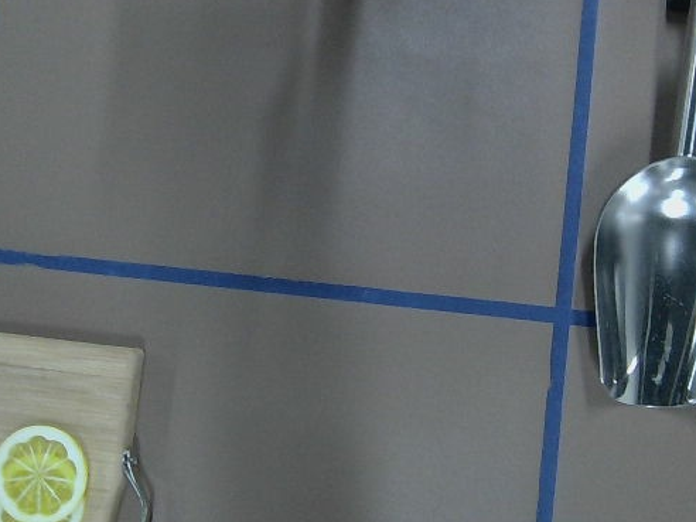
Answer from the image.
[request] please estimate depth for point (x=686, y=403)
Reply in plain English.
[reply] In this image, the depth of point (x=686, y=403) is roughly 37.6 centimeters.
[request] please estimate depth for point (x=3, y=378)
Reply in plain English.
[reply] In this image, the depth of point (x=3, y=378) is roughly 40.8 centimeters.
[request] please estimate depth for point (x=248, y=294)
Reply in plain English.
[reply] In this image, the depth of point (x=248, y=294) is roughly 42.0 centimeters.
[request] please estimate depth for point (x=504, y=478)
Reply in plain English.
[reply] In this image, the depth of point (x=504, y=478) is roughly 39.8 centimeters.
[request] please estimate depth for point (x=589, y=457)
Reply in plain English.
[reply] In this image, the depth of point (x=589, y=457) is roughly 39.6 centimeters.
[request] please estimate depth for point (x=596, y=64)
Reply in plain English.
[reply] In this image, the depth of point (x=596, y=64) is roughly 42.1 centimeters.
